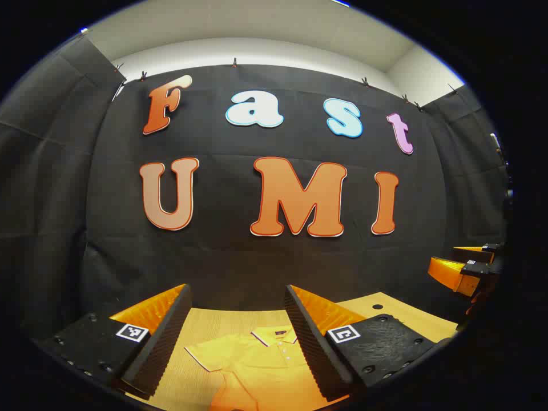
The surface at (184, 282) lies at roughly 0.563 m from the camera.
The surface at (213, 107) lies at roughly 0.615 m from the camera.
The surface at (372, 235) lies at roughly 0.739 m from the camera.
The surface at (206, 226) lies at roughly 0.591 m from the camera.
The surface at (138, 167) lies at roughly 0.542 m from the camera.
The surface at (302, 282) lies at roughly 0.656 m from the camera.
